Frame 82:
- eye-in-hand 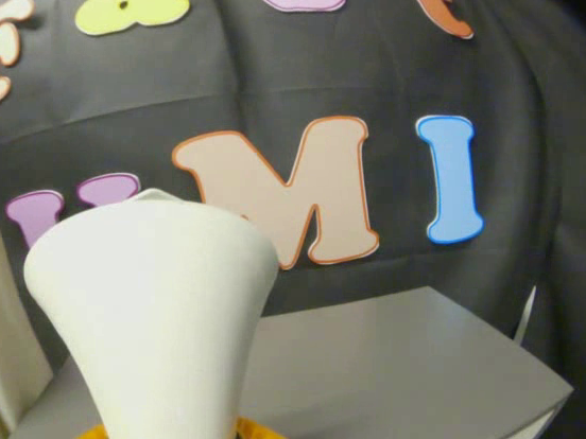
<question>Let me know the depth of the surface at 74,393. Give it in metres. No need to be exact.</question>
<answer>0.28 meters</answer>
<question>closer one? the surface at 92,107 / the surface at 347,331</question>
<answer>the surface at 347,331</answer>
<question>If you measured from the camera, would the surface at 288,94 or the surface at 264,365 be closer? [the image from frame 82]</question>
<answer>the surface at 264,365</answer>
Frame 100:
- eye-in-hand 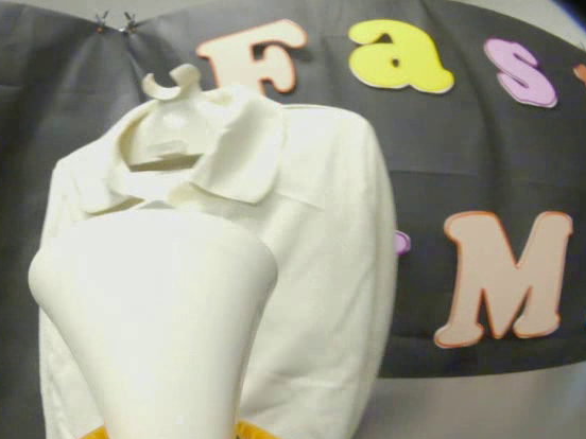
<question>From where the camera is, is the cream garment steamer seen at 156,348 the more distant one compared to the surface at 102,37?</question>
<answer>no</answer>
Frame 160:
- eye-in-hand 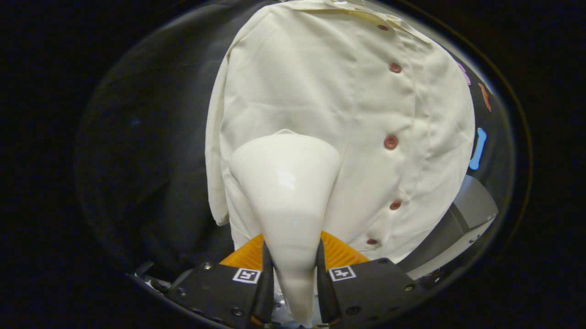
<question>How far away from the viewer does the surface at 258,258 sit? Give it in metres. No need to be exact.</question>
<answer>0.08 meters</answer>
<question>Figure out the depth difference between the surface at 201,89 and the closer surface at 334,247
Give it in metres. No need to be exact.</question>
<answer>0.18 meters</answer>
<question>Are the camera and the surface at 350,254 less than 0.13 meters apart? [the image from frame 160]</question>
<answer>yes</answer>
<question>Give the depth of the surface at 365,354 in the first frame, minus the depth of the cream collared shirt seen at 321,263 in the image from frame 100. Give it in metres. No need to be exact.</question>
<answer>0.11 meters</answer>
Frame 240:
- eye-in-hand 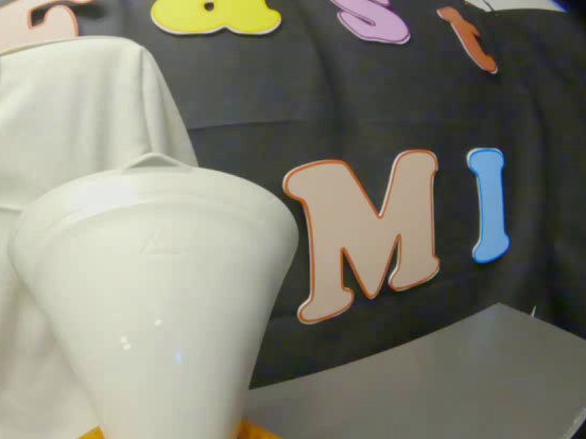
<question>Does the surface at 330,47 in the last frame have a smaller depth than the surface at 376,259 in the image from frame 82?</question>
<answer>yes</answer>
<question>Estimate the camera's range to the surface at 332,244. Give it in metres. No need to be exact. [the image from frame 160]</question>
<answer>0.10 meters</answer>
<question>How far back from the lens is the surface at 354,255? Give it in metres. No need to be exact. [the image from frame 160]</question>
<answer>0.08 meters</answer>
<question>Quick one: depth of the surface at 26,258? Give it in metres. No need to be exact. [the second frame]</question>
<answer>0.54 meters</answer>
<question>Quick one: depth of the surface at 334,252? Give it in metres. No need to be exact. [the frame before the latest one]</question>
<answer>0.09 meters</answer>
